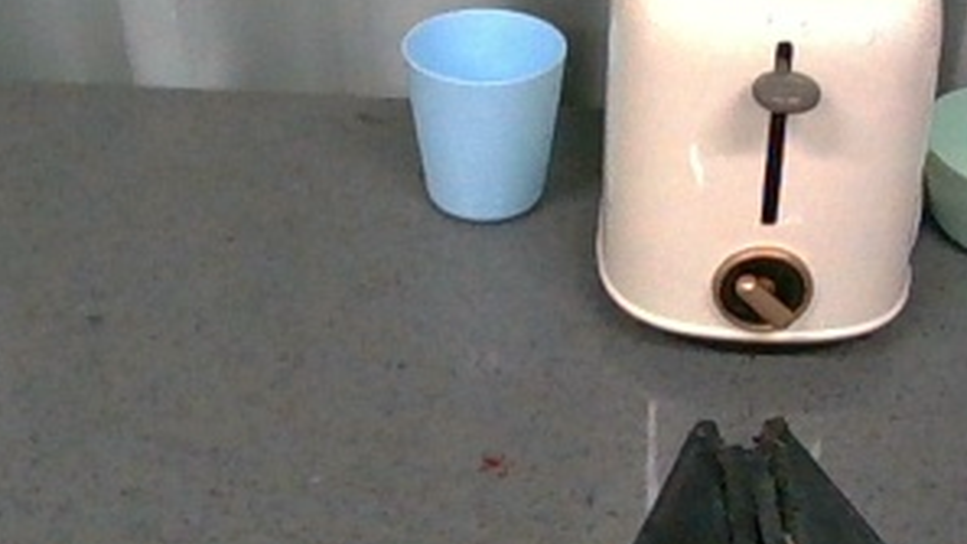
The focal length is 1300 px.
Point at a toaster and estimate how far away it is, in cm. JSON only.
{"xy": [770, 70], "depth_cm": 47.7}
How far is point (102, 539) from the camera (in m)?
0.46
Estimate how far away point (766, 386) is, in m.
0.54
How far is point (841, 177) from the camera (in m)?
0.50
